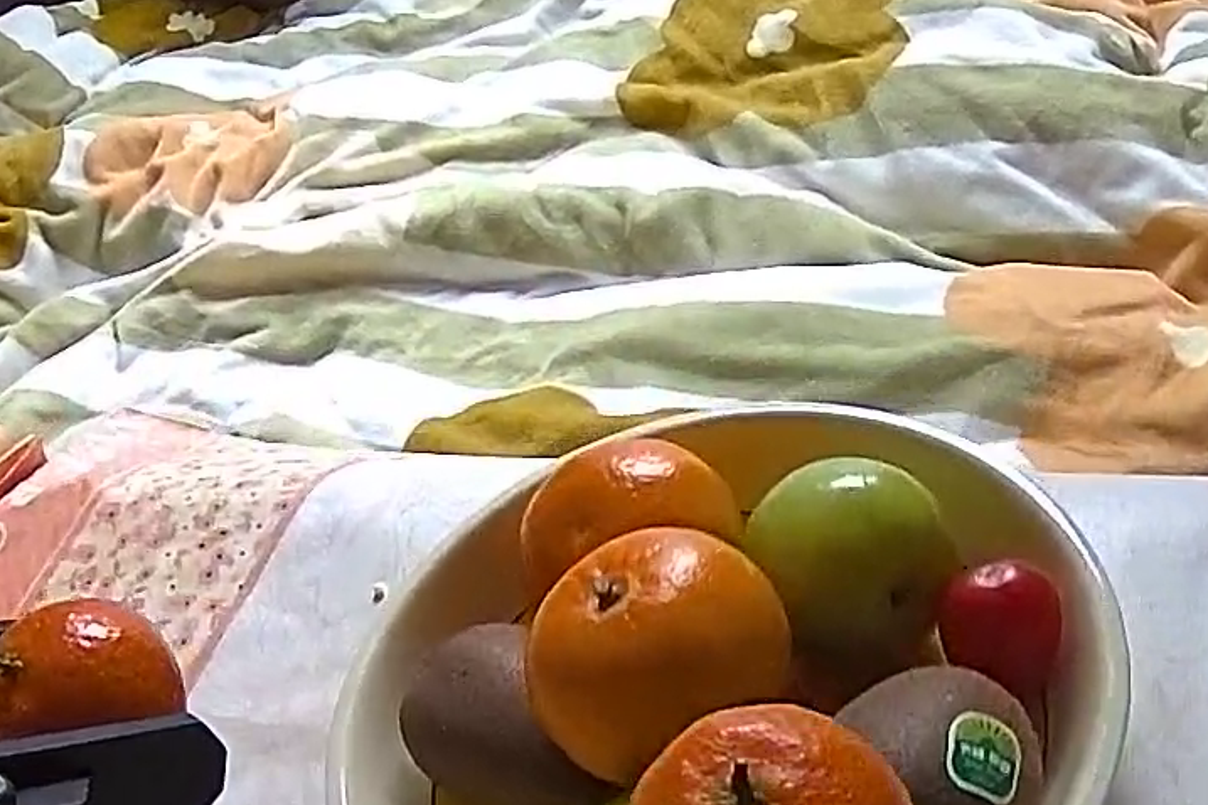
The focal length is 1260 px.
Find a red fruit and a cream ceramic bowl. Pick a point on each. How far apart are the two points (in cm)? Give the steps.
Red fruit: at (1004, 617), depth ≈ 29.6 cm
Cream ceramic bowl: at (378, 800), depth ≈ 30.8 cm
Gap across the image ≈ 16.3 cm
Depth gap = 30.8 − 29.6 = 1.2 cm
Straight-line distance = √(gap across the image² + depth gap²) = √(16.3² + 1.2²) = 16.3 cm
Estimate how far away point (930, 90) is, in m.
0.830
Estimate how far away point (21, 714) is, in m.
0.169
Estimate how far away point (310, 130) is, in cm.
107.0
